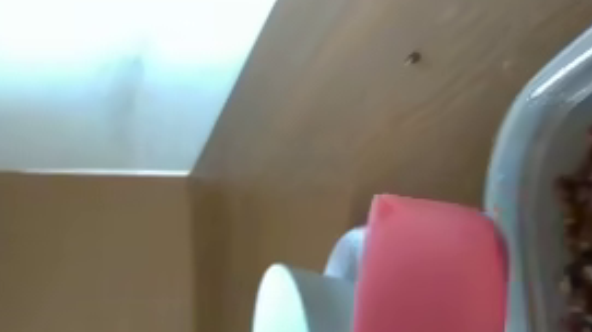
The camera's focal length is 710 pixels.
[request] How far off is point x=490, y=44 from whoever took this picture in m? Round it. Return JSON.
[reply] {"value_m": 0.35}
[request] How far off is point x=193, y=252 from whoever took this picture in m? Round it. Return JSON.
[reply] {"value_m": 1.21}
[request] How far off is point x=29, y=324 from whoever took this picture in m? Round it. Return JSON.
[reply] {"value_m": 1.12}
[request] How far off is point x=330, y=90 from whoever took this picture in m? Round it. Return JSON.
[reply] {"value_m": 0.58}
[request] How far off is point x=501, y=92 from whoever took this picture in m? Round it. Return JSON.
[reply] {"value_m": 0.34}
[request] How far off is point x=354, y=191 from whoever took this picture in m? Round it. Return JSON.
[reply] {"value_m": 0.52}
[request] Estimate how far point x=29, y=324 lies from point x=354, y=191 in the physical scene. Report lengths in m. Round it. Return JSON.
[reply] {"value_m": 0.79}
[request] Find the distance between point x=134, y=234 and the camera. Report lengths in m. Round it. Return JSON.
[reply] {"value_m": 1.21}
